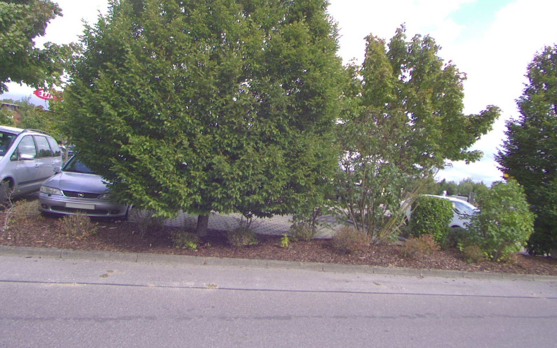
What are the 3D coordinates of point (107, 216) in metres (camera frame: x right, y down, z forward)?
(-3.34, 0.79, 6.57)

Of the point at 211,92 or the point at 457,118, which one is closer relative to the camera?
the point at 211,92

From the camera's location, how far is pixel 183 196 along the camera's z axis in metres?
4.71

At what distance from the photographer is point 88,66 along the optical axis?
471 cm

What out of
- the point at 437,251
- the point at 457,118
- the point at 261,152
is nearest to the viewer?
the point at 261,152

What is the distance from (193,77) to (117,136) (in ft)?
4.21

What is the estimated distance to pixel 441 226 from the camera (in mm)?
8330

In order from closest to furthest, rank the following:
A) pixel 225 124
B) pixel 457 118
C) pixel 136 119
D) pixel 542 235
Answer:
pixel 136 119
pixel 225 124
pixel 542 235
pixel 457 118

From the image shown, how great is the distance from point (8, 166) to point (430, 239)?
896 centimetres

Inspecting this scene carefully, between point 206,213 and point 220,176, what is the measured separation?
66 cm

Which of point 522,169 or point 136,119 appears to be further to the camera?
point 522,169

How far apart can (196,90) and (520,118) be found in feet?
30.3

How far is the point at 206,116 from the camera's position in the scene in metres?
4.75

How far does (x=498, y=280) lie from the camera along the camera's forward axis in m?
6.96

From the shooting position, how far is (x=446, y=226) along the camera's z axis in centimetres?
821

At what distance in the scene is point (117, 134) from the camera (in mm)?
4458

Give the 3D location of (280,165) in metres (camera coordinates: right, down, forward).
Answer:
(0.03, -0.12, 5.26)

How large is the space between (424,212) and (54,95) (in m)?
19.3

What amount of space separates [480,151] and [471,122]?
2.11 meters

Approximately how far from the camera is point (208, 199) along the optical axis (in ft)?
16.6

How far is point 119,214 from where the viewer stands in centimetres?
674

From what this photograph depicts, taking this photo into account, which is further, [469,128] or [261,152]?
[469,128]

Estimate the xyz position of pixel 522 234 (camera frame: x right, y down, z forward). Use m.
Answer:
(5.28, 1.27, 7.67)
